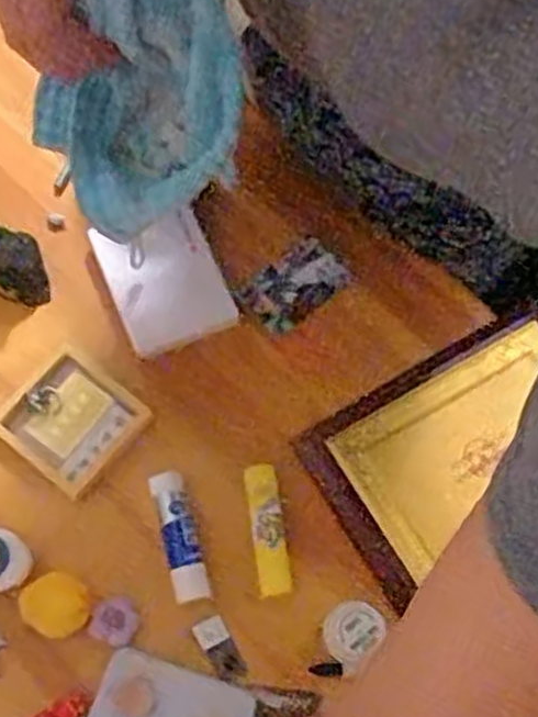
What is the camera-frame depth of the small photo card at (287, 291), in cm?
67.4
